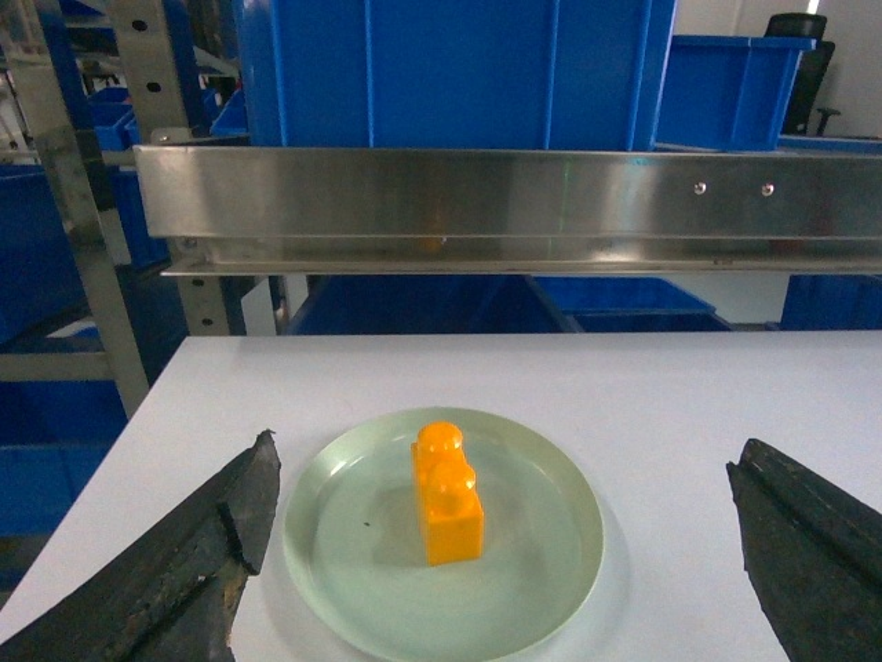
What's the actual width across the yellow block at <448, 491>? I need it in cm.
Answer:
3.3 cm
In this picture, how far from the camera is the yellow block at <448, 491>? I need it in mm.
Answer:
283 mm
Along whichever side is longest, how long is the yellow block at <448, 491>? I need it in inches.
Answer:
3.0 in
